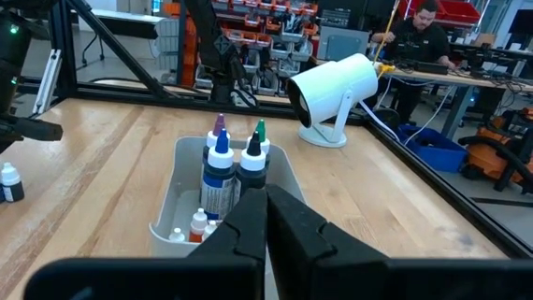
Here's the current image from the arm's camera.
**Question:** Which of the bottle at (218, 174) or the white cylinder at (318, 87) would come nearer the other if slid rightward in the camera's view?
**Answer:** the bottle

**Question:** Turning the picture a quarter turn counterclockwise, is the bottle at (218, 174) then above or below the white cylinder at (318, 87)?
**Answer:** below

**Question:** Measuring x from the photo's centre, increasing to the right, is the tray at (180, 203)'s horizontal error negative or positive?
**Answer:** negative

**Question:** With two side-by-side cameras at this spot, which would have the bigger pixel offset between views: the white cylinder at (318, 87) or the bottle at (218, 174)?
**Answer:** the bottle

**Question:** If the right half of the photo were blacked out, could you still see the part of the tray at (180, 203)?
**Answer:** yes

